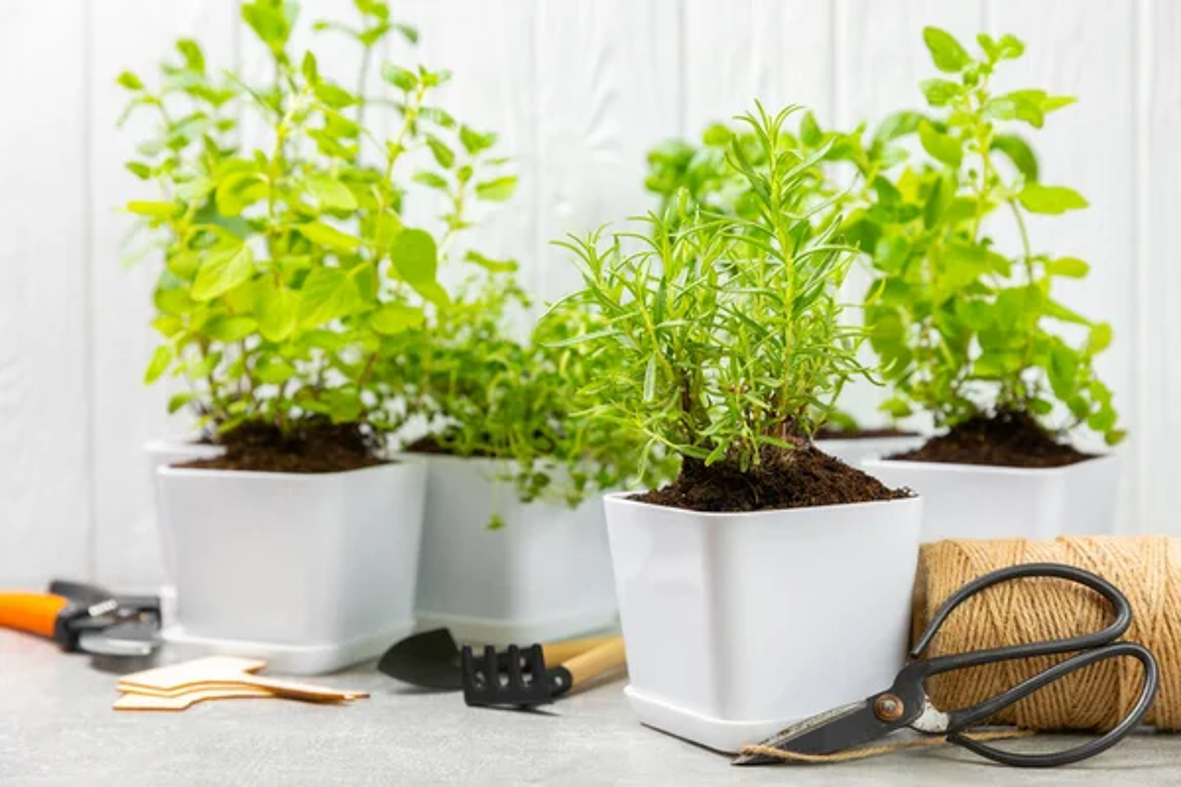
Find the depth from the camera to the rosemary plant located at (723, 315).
84.2cm

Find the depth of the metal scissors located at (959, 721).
82.9cm

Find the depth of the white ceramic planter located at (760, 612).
82.8cm

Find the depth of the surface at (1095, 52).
117.7cm

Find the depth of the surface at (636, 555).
86.9cm

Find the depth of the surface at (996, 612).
86.0cm

